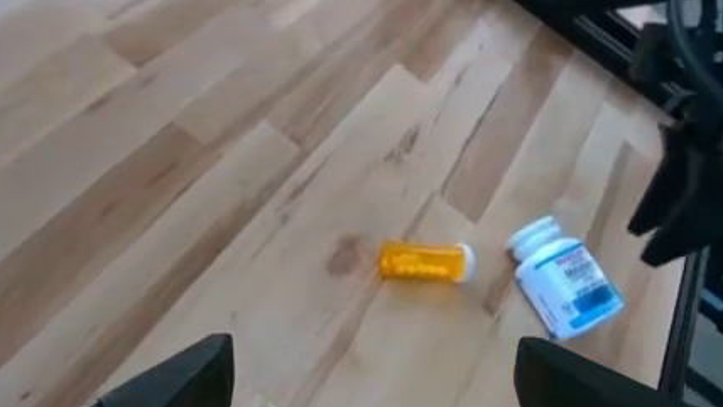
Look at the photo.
Give me the depth of the white bottle seen at column 575, row 298. I need it in inches. -> 14.7 in
What's the forward offset of the orange white-capped bottle seen at column 409, row 260 from the fingertips along the tool axis? I need it in inches. -> 10.1 in
Side offset from my fingertips to the orange white-capped bottle seen at column 409, row 260? I need it in inches. -> Right: 1.5 in
right shift needed to reach the white bottle seen at column 575, row 298? (yes/no) -> Yes
